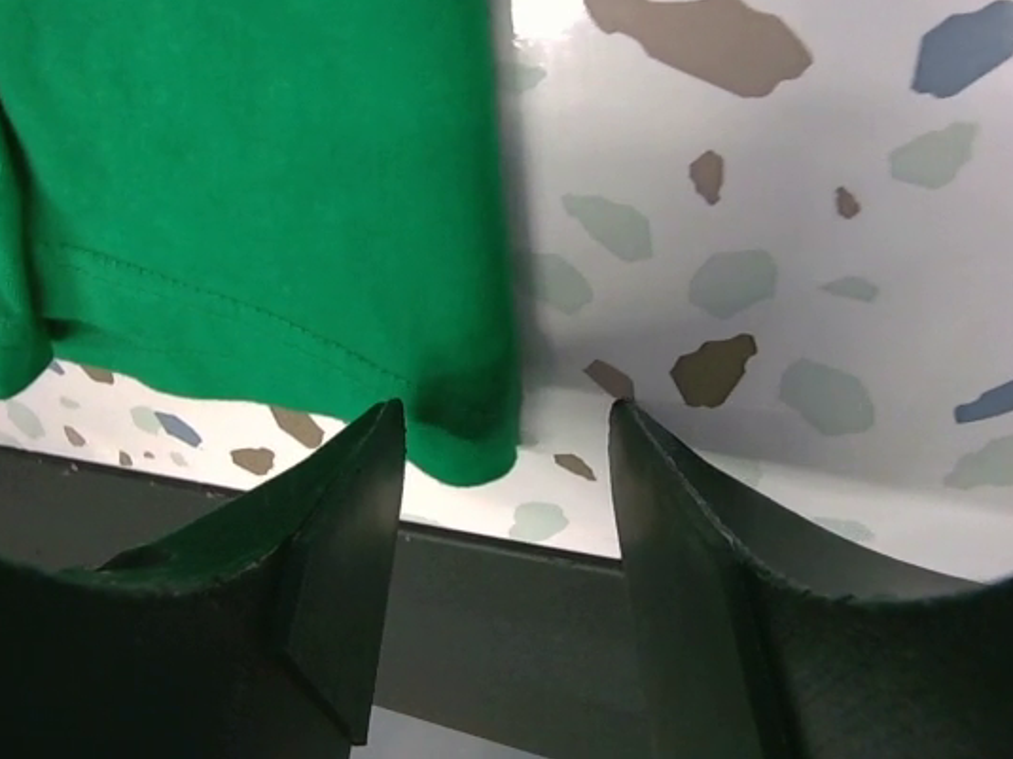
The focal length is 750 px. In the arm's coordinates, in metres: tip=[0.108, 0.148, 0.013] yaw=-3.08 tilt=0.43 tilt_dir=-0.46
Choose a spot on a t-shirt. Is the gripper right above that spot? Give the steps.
T-shirt: pixel (213, 103)
Spot straight below the gripper: (508, 410)
Offset right in the image ≈ -0.059 m
Offset up in the image ≈ 0.055 m
Image right, in the arm's axes = (cos(yaw), sin(yaw)) = (cos(-3.08), sin(-3.08)) = (-0.998, -0.062)
Image up, in the arm's axes = (-sin(yaw), cos(yaw)) = (0.062, -0.998)
Move = offset right * image right + offset up * image up = -0.059 * (-0.998, -0.062) + 0.055 * (0.062, -0.998) = (0.062, -0.051) m
New position = tip + move = (0.108, 0.148) + (0.062, -0.051) = (0.170, 0.097) m
Length of the move = sqrt(0.062^2 + (-0.051)^2) = 0.080 m
Lined up (within 0.02 m)? 0.080 >= 0.02, so no
